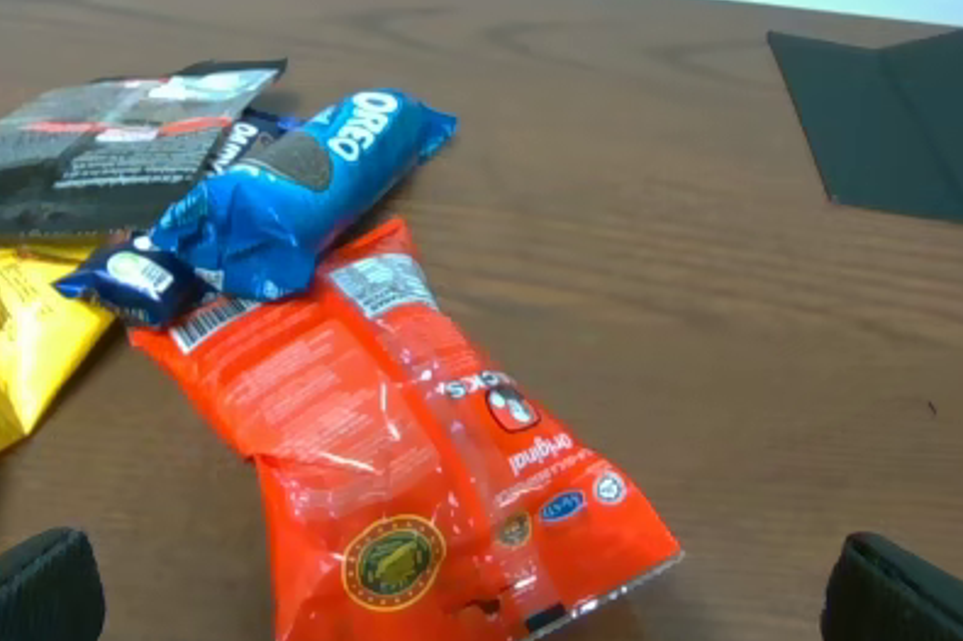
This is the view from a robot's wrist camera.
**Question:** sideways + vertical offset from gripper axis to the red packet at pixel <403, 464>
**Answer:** left by 0.6 in, down by 2.7 in

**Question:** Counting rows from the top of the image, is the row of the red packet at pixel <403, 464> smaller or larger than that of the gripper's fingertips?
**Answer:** smaller

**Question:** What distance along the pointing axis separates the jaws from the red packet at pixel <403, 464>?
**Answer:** 4.2 in

